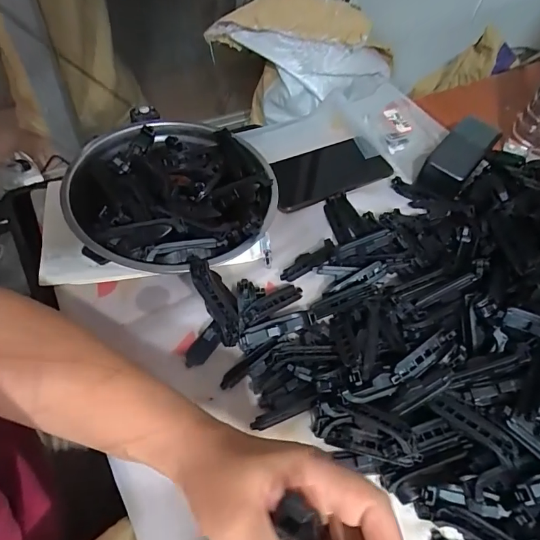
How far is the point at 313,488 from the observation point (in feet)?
0.627

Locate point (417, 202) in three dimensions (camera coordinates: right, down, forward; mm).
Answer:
(182, -83, 511)

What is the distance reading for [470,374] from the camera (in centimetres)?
34.2

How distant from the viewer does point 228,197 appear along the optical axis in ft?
1.419

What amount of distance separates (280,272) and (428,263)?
6.32 inches

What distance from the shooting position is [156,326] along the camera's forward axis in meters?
0.389

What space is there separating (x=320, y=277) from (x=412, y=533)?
238 mm

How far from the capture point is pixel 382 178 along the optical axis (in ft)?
1.732

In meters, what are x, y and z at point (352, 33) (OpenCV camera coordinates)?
(0.207, -0.597, 1.040)

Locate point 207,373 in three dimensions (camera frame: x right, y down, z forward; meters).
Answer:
(-0.057, 0.094, 0.375)

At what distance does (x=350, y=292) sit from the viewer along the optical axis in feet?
1.339

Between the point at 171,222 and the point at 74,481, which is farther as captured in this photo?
the point at 74,481

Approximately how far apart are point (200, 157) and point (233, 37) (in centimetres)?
76.1

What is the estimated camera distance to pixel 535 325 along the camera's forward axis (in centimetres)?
34.8

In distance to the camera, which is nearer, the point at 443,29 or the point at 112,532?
the point at 112,532

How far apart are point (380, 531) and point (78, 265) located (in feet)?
1.171

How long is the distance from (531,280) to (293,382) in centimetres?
24.2

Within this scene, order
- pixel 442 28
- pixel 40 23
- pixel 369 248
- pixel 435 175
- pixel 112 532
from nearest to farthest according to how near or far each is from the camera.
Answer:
1. pixel 112 532
2. pixel 369 248
3. pixel 435 175
4. pixel 40 23
5. pixel 442 28

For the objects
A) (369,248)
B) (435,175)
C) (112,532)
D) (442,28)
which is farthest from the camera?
(442,28)

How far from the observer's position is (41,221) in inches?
17.20

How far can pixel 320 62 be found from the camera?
39.98 inches

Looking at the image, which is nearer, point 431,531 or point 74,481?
point 431,531

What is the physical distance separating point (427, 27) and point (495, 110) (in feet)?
3.151
